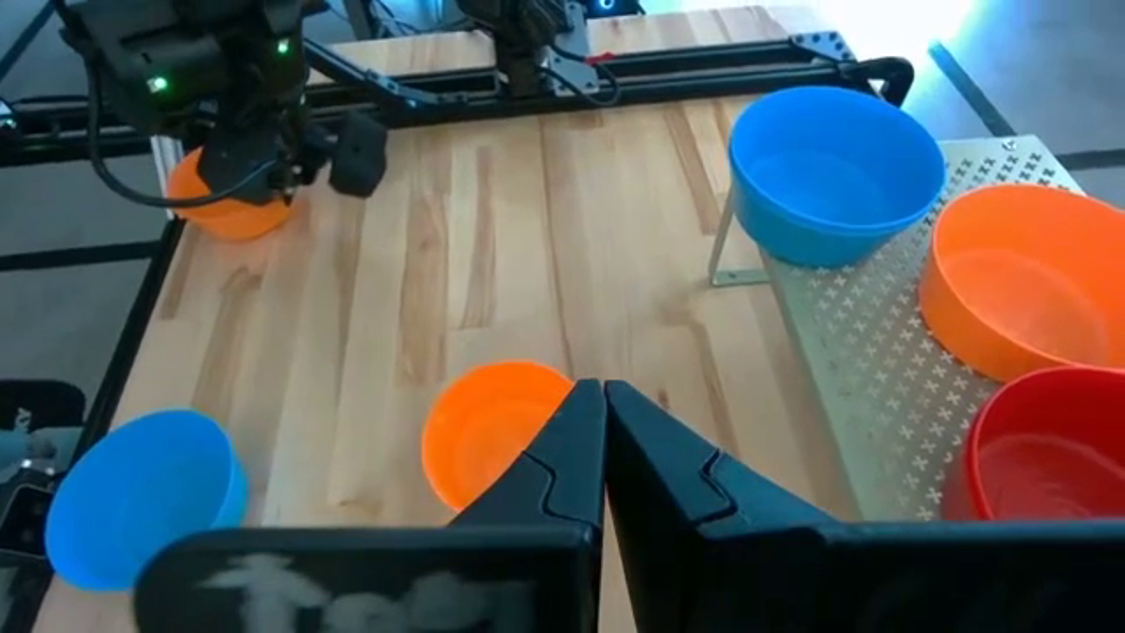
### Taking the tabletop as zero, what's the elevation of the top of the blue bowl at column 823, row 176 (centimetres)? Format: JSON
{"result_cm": 19.1}

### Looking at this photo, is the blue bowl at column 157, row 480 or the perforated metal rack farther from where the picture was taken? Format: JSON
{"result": "blue bowl"}

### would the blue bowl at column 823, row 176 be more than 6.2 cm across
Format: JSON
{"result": true}

